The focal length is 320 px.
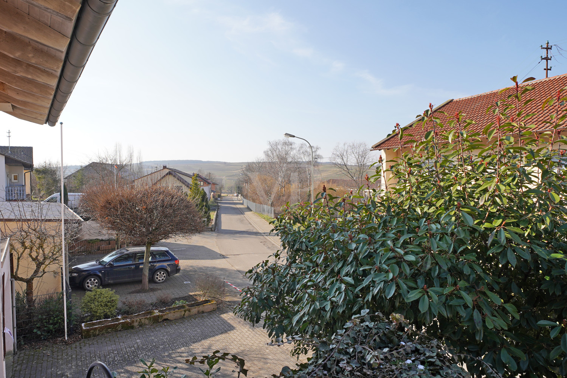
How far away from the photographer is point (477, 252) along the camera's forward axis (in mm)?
2652

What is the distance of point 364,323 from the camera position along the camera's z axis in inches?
81.8

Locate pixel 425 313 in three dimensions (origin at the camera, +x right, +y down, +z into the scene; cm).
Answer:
(102, 89, 231)

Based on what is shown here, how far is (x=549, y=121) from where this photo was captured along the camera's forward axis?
2.61m

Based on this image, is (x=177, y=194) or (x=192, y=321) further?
(x=177, y=194)

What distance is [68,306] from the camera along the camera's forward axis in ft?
28.1

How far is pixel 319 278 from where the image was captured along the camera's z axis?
2.94 m

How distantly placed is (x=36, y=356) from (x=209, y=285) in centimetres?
499

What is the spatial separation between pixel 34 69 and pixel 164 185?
12793mm

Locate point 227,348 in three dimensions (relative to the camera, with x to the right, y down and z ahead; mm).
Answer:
(-1399, 3971, 8016)

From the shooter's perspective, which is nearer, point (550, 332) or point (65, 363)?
point (550, 332)

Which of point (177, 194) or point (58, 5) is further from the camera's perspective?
point (177, 194)

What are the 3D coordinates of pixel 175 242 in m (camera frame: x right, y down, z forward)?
(-7.20, 3.53, 21.38)

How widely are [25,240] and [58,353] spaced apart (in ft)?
11.1

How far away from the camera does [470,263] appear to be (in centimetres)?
224

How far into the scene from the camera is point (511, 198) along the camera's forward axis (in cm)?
246

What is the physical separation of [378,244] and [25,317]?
31.9ft

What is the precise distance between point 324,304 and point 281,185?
4290 cm

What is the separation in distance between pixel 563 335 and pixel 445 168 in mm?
1432

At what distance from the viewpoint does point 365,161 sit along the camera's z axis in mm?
40250

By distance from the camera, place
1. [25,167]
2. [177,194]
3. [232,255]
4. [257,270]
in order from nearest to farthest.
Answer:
[257,270] → [177,194] → [232,255] → [25,167]

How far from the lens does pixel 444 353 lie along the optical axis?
197 cm

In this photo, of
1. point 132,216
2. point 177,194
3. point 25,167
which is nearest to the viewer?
point 132,216
